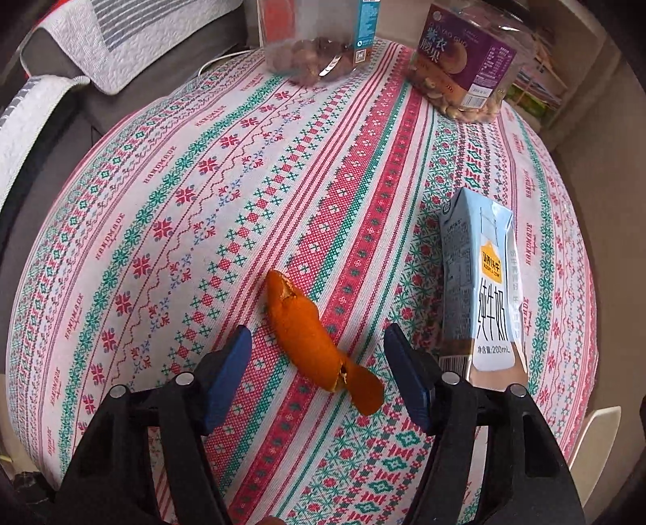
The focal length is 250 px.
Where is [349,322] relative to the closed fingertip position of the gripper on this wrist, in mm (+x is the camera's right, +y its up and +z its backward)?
(17, 5, 0)

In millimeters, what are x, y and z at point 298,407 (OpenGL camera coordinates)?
(-10, -74, -115)

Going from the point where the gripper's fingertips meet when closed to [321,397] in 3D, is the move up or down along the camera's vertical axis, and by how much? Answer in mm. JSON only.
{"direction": "down", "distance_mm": 34}

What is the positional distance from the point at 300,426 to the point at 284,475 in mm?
34

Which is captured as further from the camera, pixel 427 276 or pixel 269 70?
pixel 269 70

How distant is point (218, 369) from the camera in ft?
0.252

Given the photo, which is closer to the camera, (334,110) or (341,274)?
(341,274)

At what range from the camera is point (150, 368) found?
113 mm

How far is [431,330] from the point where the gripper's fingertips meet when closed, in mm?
66

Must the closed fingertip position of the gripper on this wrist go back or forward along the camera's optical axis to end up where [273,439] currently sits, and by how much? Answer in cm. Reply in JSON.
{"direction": "back", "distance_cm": 2.2}

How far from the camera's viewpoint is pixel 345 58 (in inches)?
7.10

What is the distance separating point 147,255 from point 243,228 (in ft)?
0.226

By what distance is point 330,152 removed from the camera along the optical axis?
169 millimetres

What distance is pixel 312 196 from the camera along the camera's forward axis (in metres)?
0.154

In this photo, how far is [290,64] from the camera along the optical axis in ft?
0.622

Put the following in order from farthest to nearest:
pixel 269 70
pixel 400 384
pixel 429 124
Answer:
pixel 269 70
pixel 429 124
pixel 400 384

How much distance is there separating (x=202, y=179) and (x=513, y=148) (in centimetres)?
31.1

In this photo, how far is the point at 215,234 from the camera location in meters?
0.140

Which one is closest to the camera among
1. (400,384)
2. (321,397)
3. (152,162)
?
(400,384)

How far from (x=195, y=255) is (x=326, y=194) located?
0.090 meters

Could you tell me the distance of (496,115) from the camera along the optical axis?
0.192 metres

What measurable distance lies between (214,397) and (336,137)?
0.605 feet

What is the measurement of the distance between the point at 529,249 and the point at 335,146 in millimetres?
181

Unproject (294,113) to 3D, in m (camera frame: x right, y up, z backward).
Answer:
(-0.021, 0.132, -0.183)

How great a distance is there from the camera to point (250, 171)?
15.7 centimetres

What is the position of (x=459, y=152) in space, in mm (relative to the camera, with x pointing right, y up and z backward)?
(126, 103, -178)

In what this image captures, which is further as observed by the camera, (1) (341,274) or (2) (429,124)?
(2) (429,124)
